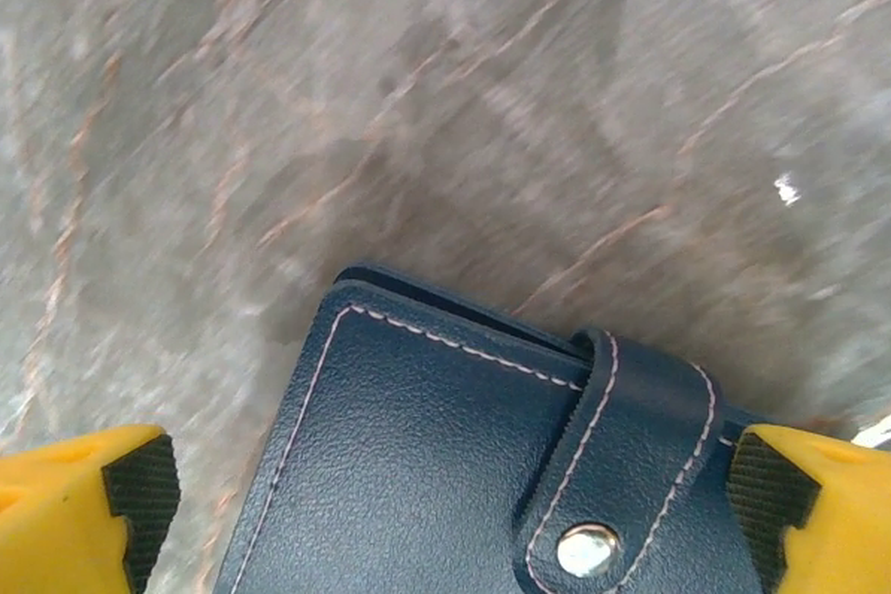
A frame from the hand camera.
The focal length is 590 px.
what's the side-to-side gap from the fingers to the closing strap 0.027 metres to the right
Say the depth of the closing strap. 0.088 metres
